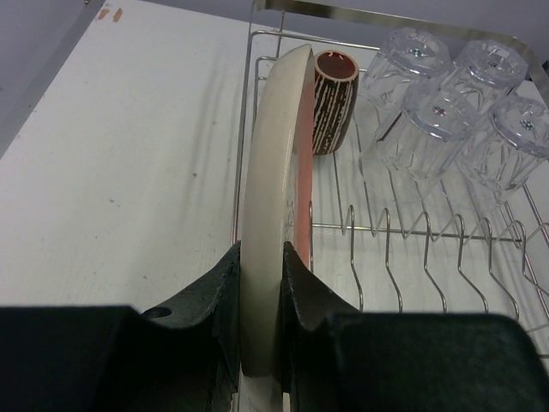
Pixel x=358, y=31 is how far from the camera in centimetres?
52.8 centimetres.
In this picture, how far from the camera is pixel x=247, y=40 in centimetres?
47.5 centimetres.
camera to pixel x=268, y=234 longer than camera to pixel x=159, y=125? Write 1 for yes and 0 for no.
0
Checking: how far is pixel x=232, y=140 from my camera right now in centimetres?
38.0 centimetres.
